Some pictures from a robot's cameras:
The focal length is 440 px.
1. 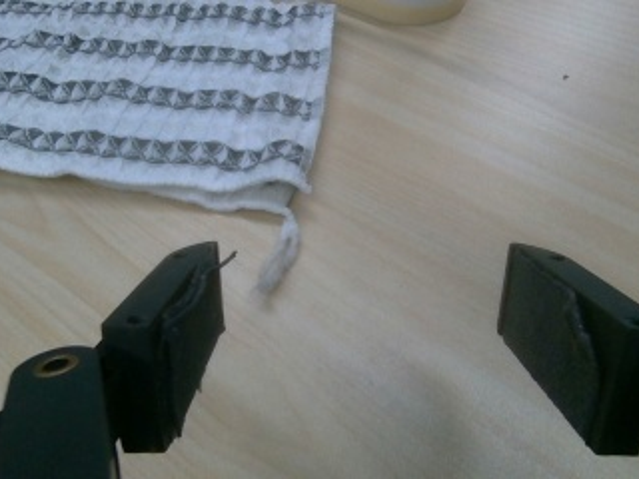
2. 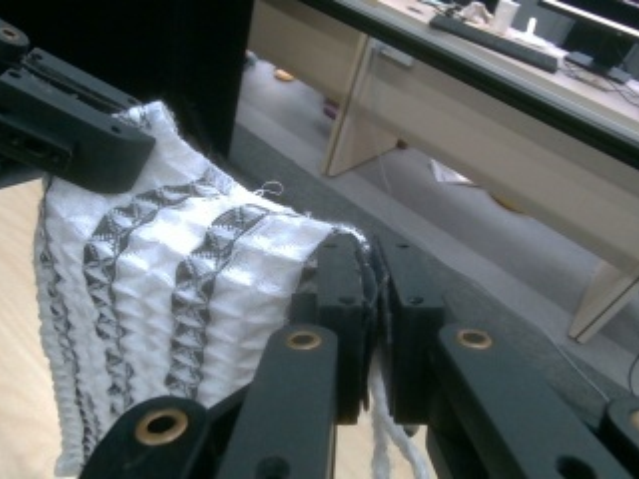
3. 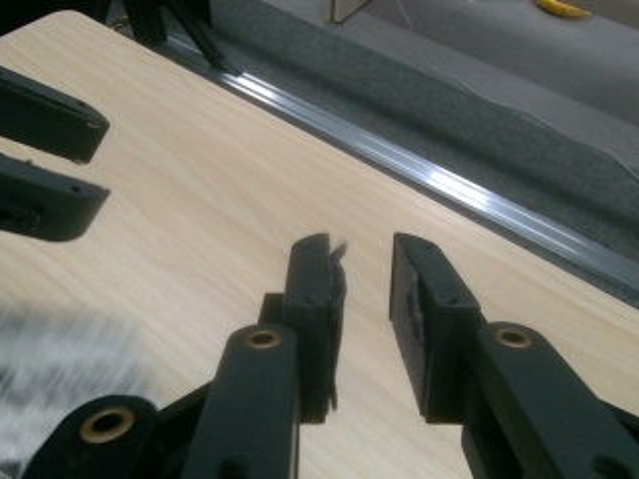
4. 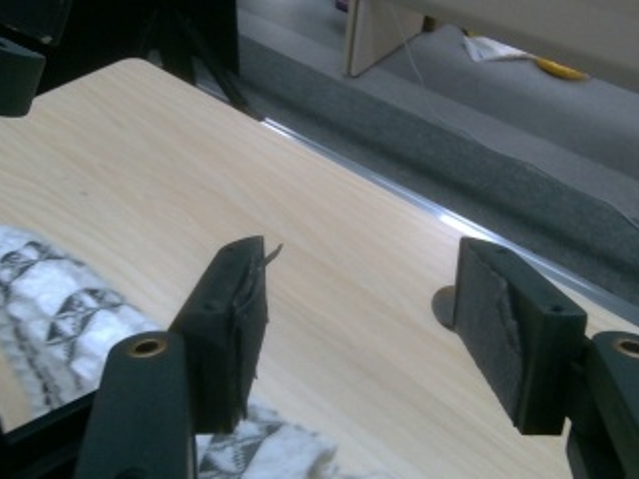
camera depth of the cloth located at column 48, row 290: 143 mm
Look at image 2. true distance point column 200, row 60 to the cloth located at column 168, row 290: 1535 mm
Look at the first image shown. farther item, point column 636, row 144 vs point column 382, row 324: point column 636, row 144
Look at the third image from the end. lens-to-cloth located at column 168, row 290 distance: 103 mm
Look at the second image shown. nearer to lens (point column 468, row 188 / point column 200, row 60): point column 200, row 60
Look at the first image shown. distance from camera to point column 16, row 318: 148 mm
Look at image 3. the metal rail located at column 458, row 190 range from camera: 1206 mm
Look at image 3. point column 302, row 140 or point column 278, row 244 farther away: point column 302, row 140
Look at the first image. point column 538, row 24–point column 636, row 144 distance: 92 mm
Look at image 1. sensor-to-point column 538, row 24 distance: 230 mm
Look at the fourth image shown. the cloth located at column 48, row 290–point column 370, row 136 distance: 1479 mm
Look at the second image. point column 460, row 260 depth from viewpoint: 1756 mm
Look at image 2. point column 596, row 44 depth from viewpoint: 1597 mm
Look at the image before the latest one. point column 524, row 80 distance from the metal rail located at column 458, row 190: 623 mm
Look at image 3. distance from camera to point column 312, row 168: 396 mm
